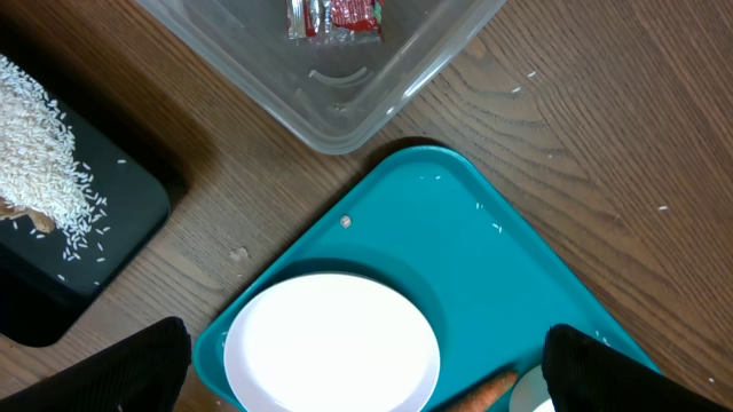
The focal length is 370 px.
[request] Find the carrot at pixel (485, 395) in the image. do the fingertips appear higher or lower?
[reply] higher
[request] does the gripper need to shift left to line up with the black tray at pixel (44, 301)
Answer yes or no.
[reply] yes
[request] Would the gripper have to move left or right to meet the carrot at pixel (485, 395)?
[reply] right
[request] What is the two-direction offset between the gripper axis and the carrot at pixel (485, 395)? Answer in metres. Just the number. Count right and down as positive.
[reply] (0.109, 0.235)
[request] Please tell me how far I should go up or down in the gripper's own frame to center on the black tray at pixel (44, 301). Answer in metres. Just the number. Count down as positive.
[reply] 0.139
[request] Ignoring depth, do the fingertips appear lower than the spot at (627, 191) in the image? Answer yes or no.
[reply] yes
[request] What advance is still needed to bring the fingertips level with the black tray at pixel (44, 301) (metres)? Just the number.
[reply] 0.176
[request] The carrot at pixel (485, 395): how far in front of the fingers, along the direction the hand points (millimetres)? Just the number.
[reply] 160
